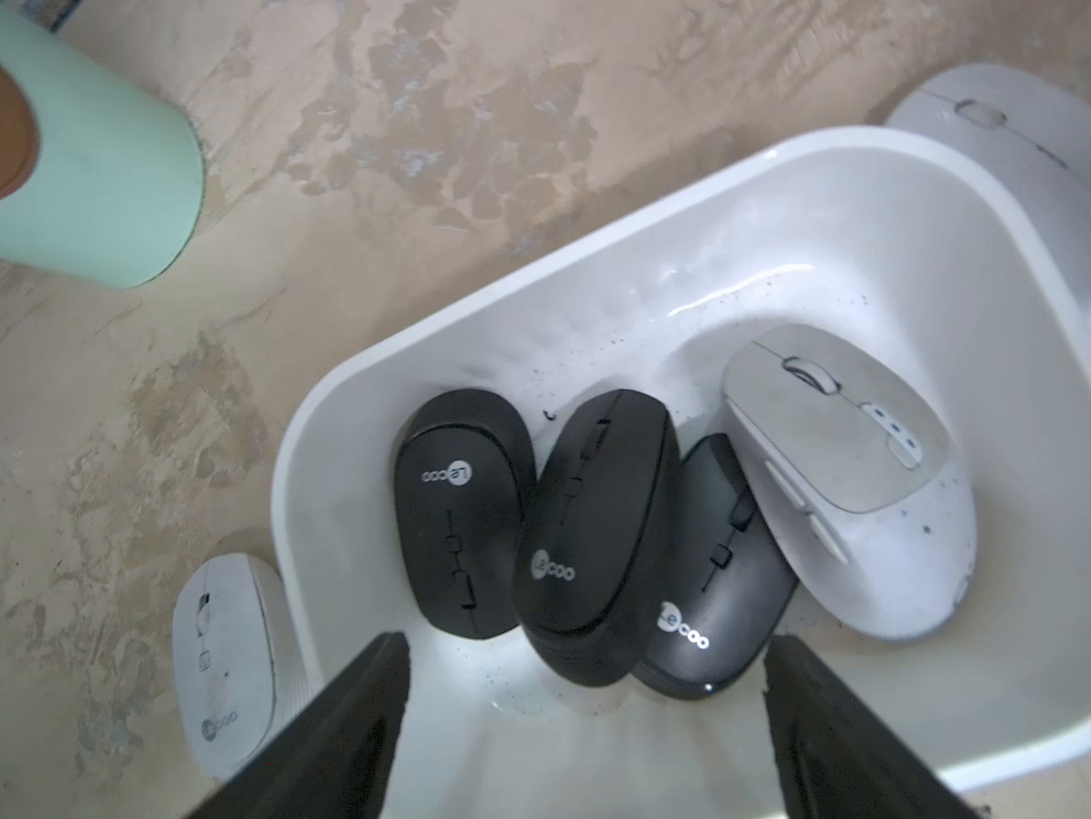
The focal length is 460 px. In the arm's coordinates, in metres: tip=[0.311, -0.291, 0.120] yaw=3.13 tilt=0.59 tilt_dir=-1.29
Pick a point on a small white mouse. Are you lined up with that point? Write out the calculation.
Small white mouse: pixel (855, 473)
Where the gripper would land: (622, 585)
Error right in the image ≈ 0.071 m
Error up in the image ≈ 0.033 m
Image right, in the arm's axes = (cos(yaw), sin(yaw)) = (cos(3.13), sin(3.13)) = (-1.000, 0.012)
Image up, in the arm's axes = (-sin(yaw), cos(yaw)) = (-0.012, -1.000)
Move = error right * image right + error up * image up = 0.071 * (-1.000, 0.012) + 0.033 * (-0.012, -1.000) = (-0.071, -0.032) m
New position = tip + move = (0.311, -0.291) + (-0.071, -0.032) = (0.240, -0.323) m
Length of the move = sqrt((-0.071)^2 + (-0.032)^2) = 0.078 m
Lined up (within 0.02 m)? 0.078 >= 0.02, so no
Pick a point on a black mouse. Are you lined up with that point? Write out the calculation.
Black mouse: pixel (601, 516)
Where the gripper would land: (622, 585)
Error right in the image ≈ -0.007 m
Error up in the image ≈ 0.018 m
Image right, in the arm's axes = (cos(yaw), sin(yaw)) = (cos(3.13), sin(3.13)) = (-1.000, 0.012)
Image up, in the arm's axes = (-sin(yaw), cos(yaw)) = (-0.012, -1.000)
Move = error right * image right + error up * image up = -0.007 * (-1.000, 0.012) + 0.018 * (-0.012, -1.000) = (0.007, -0.018) m
New position = tip + move = (0.311, -0.291) + (0.007, -0.018) = (0.318, -0.309) m
Length of the move = sqrt(0.007^2 + (-0.018)^2) = 0.019 m
Lined up (within 0.02 m)? 0.019 < 0.02, so yes
